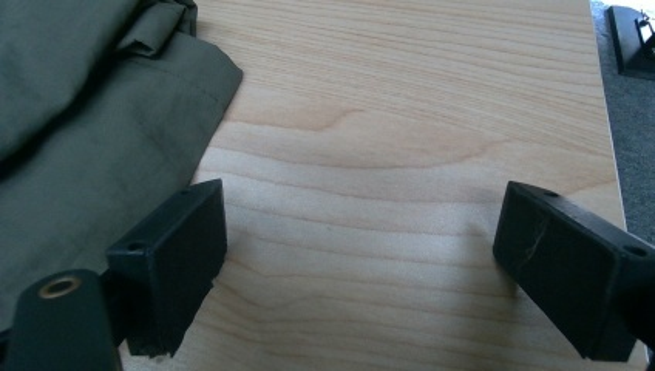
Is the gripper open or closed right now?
The gripper is open.
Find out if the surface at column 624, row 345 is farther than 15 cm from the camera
No.
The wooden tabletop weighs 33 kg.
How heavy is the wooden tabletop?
The wooden tabletop weighs 33 kg.
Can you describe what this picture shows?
A pair of black gripper fingers is held over a light wooden tabletop, with a dark green-grey cloth lying on the left side.
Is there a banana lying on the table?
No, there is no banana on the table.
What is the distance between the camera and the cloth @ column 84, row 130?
Estimated at 10.1 cm.
